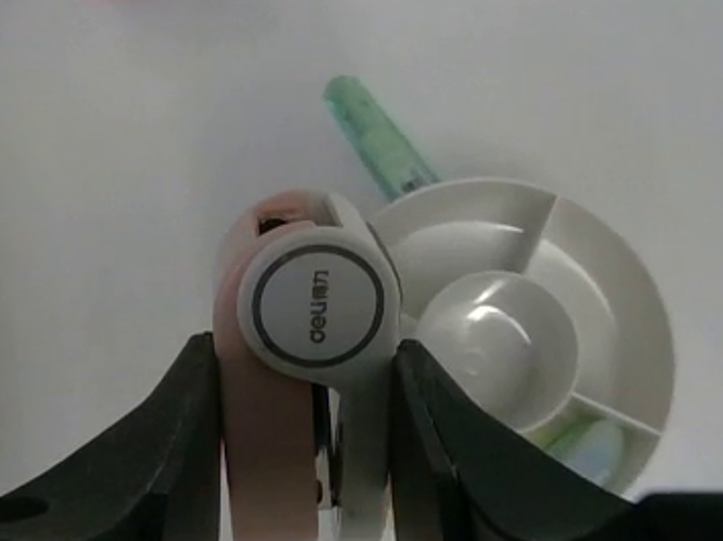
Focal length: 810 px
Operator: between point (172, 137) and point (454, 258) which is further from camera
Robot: Point (172, 137)
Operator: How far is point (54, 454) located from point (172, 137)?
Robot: 0.182 meters
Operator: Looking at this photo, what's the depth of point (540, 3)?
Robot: 0.448 meters
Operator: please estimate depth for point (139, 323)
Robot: 0.429 meters
